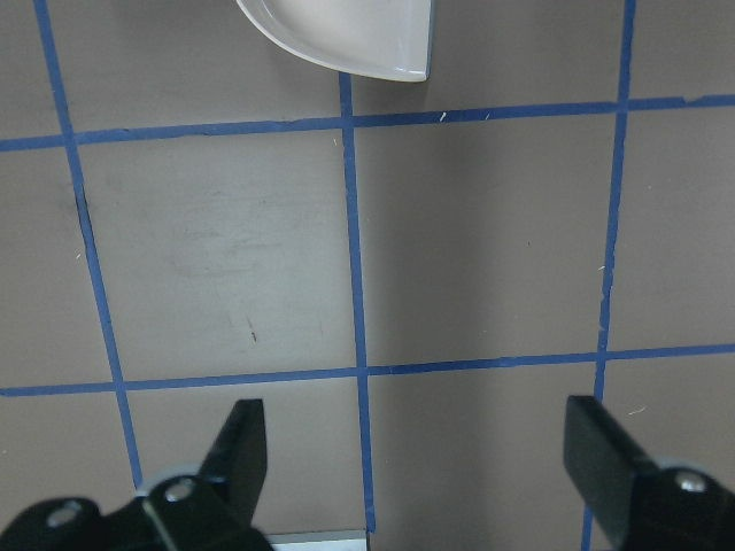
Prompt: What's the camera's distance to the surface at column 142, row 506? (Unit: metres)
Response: roughly 0.097 metres

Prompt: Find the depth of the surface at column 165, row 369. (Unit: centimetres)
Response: roughly 52.4 centimetres

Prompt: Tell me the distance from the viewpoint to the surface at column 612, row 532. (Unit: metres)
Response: roughly 0.112 metres

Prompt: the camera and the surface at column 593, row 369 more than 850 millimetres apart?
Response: no

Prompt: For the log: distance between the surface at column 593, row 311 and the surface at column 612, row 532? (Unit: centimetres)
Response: roughly 43.8 centimetres

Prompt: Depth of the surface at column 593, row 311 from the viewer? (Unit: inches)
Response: roughly 20.4 inches

